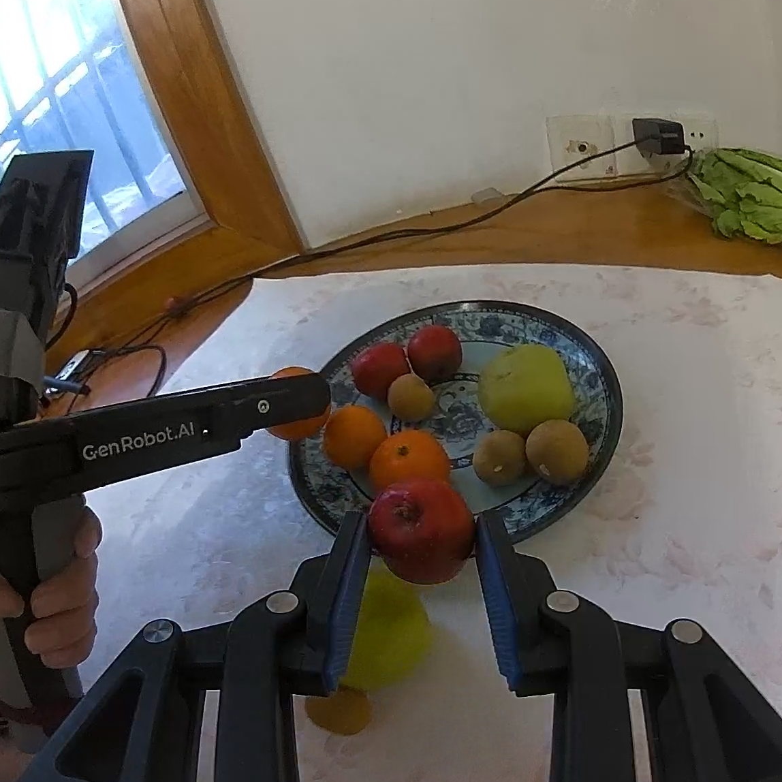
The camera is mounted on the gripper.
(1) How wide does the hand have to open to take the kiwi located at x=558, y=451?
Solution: Approx. 0.026 m.
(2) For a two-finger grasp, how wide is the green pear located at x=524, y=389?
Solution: Approx. 0.042 m.
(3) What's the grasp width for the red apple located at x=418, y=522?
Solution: Approx. 0.029 m.
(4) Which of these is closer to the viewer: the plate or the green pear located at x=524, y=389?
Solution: The green pear.
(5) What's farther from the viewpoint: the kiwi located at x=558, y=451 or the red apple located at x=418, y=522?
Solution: The kiwi.
